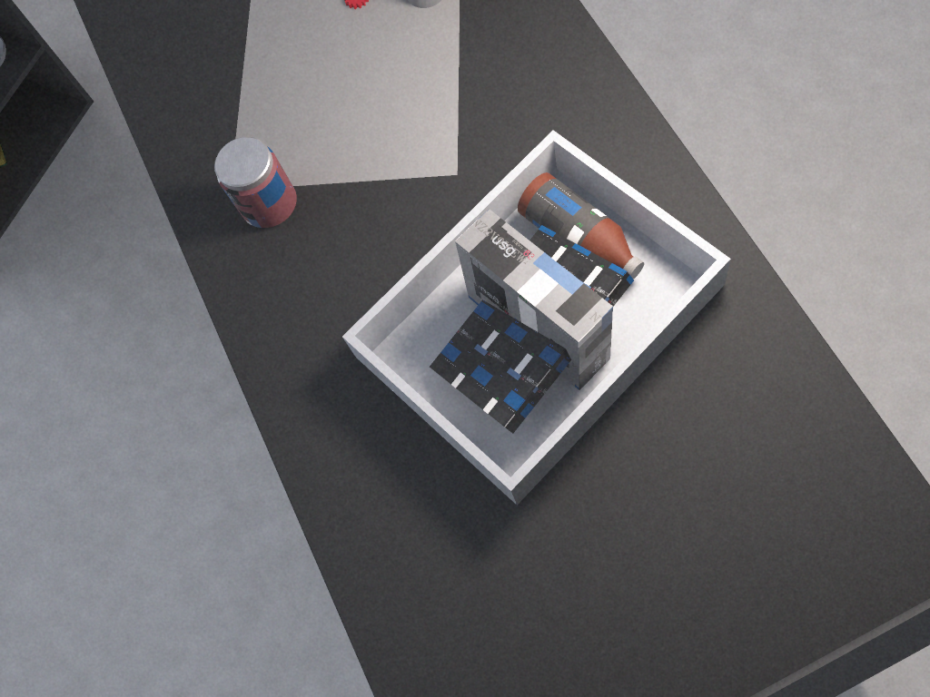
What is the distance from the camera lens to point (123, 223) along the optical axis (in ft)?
8.613

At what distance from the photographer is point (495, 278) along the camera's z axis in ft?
3.999

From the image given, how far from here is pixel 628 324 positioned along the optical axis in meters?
1.328

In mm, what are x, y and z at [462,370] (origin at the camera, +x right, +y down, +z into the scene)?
(-3, 28, 1289)

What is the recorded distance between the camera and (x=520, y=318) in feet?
4.136

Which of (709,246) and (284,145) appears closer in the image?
(709,246)

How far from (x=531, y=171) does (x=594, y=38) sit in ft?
0.907

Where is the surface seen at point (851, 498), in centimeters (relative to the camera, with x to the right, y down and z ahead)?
(46.1, 17.9, 120.9)

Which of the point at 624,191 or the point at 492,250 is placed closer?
the point at 492,250

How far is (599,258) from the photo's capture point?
125.1 cm

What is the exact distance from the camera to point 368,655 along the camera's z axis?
48.10 inches

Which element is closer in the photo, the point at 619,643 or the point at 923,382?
the point at 619,643

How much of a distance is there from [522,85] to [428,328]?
1.328 feet

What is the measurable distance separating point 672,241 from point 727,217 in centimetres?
10.1

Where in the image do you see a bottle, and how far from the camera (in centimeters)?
[576,221], 132.0 centimeters

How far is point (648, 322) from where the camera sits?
1.325m

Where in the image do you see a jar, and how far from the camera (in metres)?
(255,181), 1.360 metres

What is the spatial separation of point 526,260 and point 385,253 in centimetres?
28.3

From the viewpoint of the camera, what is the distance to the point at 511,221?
140.9 centimetres
